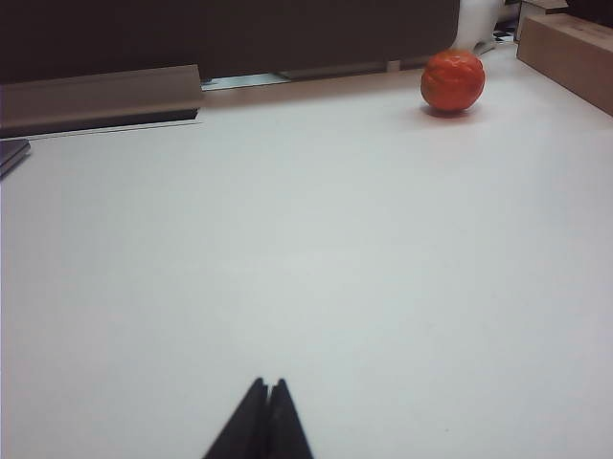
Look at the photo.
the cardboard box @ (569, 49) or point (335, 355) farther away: the cardboard box @ (569, 49)
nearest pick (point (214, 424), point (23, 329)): point (214, 424)
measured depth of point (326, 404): 23.9 cm
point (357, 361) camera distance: 26.1 cm
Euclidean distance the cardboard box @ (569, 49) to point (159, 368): 65.0 cm
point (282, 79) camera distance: 77.3 cm
